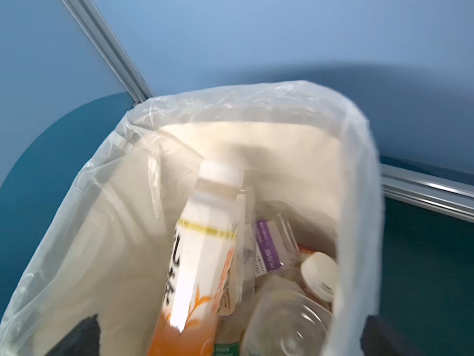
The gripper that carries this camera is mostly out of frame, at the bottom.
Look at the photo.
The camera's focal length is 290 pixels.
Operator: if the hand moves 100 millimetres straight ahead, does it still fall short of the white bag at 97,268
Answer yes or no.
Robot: Yes
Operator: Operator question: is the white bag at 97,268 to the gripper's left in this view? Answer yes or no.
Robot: Yes
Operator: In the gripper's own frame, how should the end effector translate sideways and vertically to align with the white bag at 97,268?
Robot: 121 millimetres to the left and 109 millimetres down
